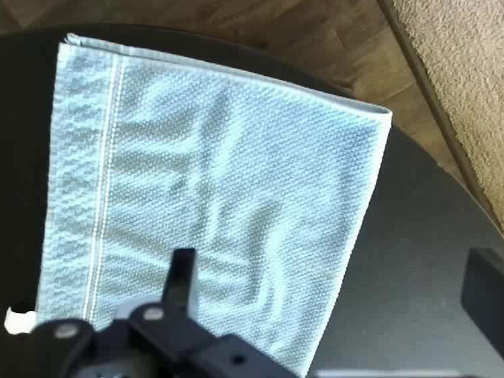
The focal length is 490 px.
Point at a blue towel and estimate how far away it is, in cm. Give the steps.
Position in the image: (239, 162)
Edge pixels: (48, 177), (355, 240)
Apparent span = √((355 - 48)² + (240 - 177)²) = 313 px
Physical span ≈ 34.0 cm
Distance = focal length · physical span / apparent span = 490 · 34.0 / 313 = 53.2 cm
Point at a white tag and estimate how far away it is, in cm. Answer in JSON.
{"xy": [21, 320], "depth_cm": 61.1}
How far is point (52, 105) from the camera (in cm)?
51.3
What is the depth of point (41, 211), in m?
0.56
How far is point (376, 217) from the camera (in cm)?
52.4
